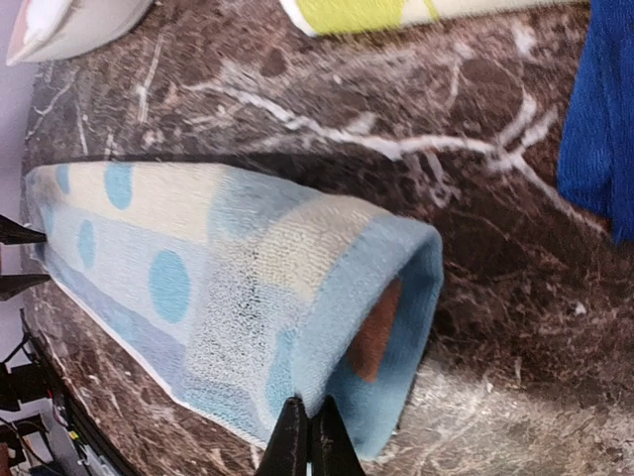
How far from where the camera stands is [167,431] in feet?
0.74

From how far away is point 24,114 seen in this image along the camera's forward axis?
0.45 meters

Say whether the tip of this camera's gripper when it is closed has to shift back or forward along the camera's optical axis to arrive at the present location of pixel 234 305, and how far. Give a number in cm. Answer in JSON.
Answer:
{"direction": "forward", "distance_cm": 4.4}

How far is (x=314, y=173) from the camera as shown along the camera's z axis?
0.472 feet

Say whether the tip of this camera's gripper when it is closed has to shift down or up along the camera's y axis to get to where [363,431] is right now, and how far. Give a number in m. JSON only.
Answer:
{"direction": "down", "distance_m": 0.031}

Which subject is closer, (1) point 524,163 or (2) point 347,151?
(1) point 524,163

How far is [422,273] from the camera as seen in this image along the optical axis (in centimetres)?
11.5

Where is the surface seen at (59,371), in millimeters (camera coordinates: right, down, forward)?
(-367, 196, 384)

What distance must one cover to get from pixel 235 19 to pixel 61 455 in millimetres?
846

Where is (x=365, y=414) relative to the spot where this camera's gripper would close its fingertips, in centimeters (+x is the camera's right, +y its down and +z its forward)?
(2.3, 2.0, 3.2)

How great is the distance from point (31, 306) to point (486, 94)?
0.68 metres

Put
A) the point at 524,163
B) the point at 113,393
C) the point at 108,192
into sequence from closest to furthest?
the point at 524,163
the point at 108,192
the point at 113,393

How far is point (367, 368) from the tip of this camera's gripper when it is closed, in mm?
37

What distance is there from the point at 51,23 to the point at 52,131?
247 mm

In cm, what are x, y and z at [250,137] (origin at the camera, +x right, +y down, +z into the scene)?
(-2.9, -5.0, 16.2)

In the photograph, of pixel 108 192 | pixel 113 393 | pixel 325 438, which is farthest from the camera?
pixel 113 393

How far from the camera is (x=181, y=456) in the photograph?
8.61 inches

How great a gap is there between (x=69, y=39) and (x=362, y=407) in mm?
324

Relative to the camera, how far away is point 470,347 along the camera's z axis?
0.11 m

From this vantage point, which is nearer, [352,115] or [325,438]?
[325,438]

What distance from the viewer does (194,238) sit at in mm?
159

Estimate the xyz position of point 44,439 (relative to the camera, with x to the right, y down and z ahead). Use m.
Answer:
(-0.662, 0.504, 0.567)

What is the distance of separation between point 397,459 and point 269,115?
0.17 metres

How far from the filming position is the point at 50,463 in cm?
52.7

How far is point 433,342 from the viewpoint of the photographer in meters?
0.12

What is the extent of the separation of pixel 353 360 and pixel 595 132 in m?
0.12
